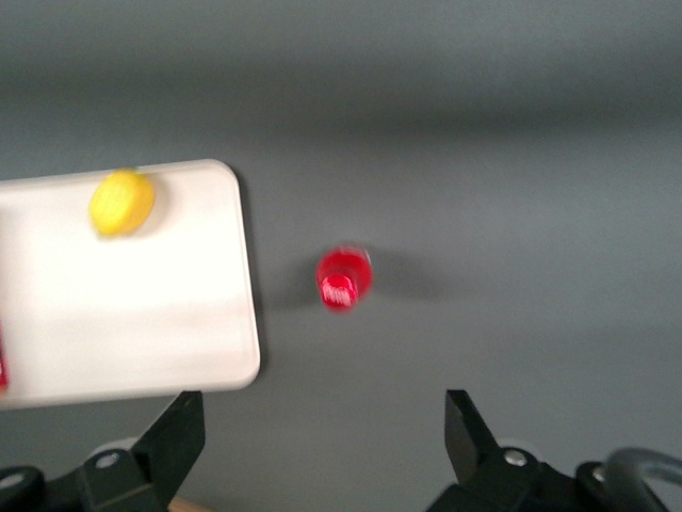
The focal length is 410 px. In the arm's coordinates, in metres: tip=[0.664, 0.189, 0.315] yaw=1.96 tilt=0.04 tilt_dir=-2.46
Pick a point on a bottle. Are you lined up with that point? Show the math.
Bottle: pixel (339, 276)
Where the gripper would land: (337, 305)
Error right in the picture: about 0.002 m
Error up in the picture: about 0.023 m
Picture right, in the arm's axes = (cos(yaw), sin(yaw)) = (cos(1.96), sin(1.96)) = (-0.379, 0.925)
Picture up, in the arm's axes = (-sin(yaw), cos(yaw)) = (-0.925, -0.379)
Move = error right * picture right + error up * picture up = 0.002 * (-0.379, 0.925) + 0.023 * (-0.925, -0.379) = (-0.022, -0.007) m
Goal = tip + move = (0.664, 0.189) + (-0.022, -0.007) = (0.642, 0.182) m
Distance to move = sqrt((-0.022)^2 + (-0.007)^2) = 0.023 m
Lined up (within 0.02 m)? 0.023 >= 0.02, so no
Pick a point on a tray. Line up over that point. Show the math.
Tray: pixel (143, 314)
Where the gripper would land: (337, 305)
Error right in the picture: about -0.233 m
Error up in the picture: about -0.038 m
Picture right, in the arm's axes = (cos(yaw), sin(yaw)) = (cos(1.96), sin(1.96)) = (-0.379, 0.925)
Picture up, in the arm's axes = (-sin(yaw), cos(yaw)) = (-0.925, -0.379)
Move = error right * picture right + error up * picture up = -0.233 * (-0.379, 0.925) + (-0.038) * (-0.925, -0.379) = (0.123, -0.201) m
Goal = tip + move = (0.664, 0.189) + (0.123, -0.201) = (0.787, -0.012) m
Distance to move = sqrt(0.123^2 + (-0.201)^2) = 0.236 m
Lined up to begin with (within 0.02 m)? 0.236 >= 0.02, so no
